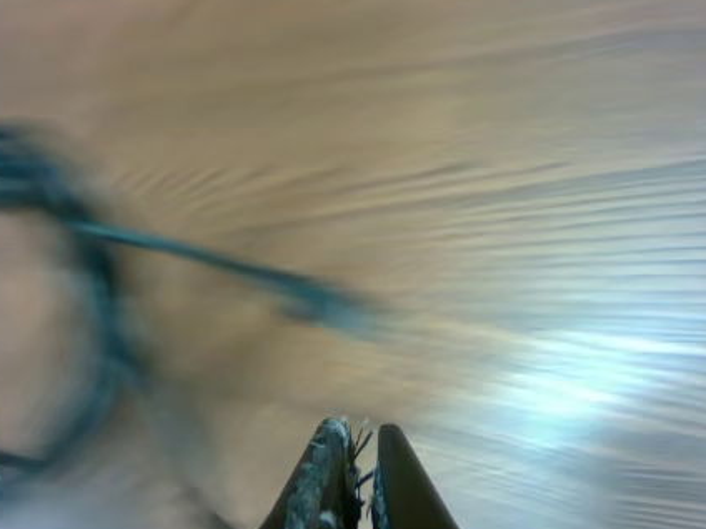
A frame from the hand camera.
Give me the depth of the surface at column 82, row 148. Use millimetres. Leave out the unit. 620
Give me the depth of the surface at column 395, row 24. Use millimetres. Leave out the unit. 470
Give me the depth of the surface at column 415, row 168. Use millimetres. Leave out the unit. 428
